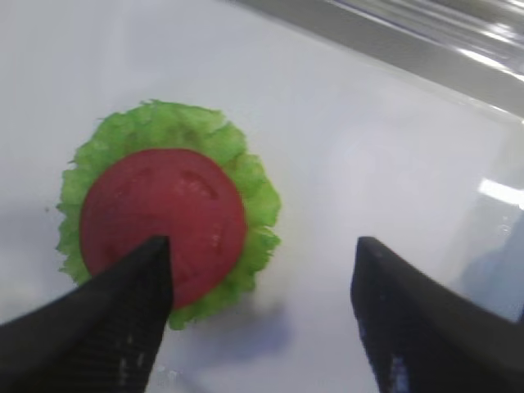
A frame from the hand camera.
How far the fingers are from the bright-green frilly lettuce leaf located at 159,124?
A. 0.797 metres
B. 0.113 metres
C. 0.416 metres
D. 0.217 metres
B. 0.113 metres

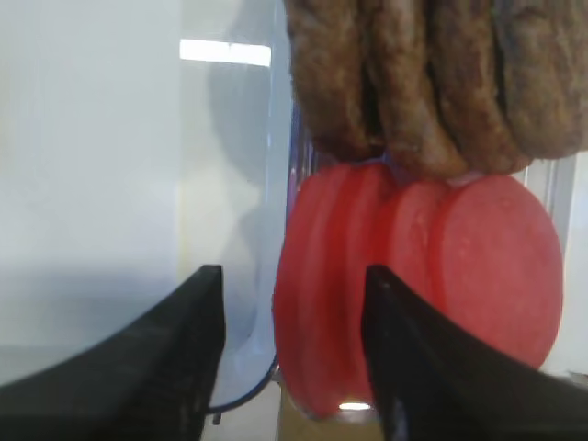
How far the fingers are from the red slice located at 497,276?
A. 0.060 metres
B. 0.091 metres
B. 0.091 metres

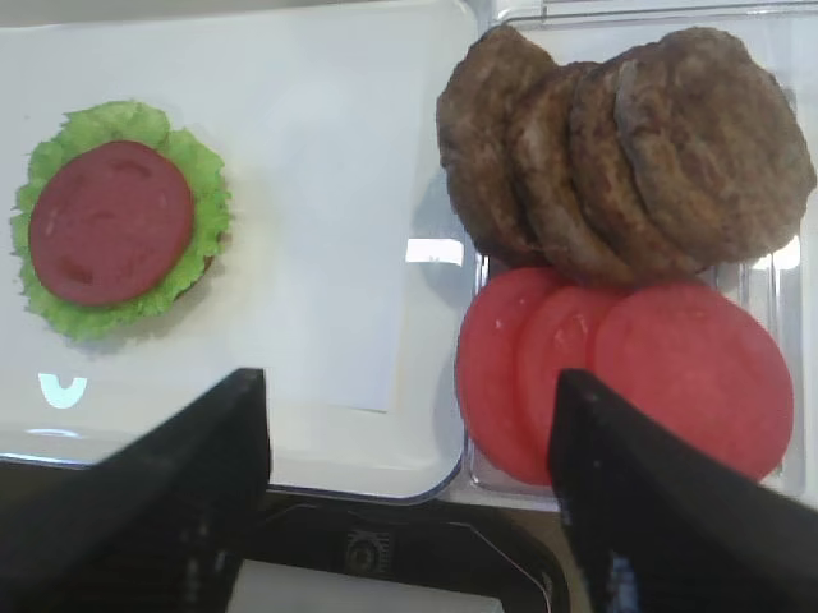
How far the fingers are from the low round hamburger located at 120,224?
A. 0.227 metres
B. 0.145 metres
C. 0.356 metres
A. 0.227 metres

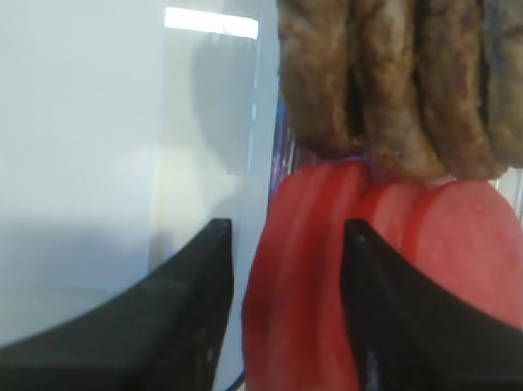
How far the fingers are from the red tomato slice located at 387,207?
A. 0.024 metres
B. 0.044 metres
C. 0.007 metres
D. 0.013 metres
B. 0.044 metres

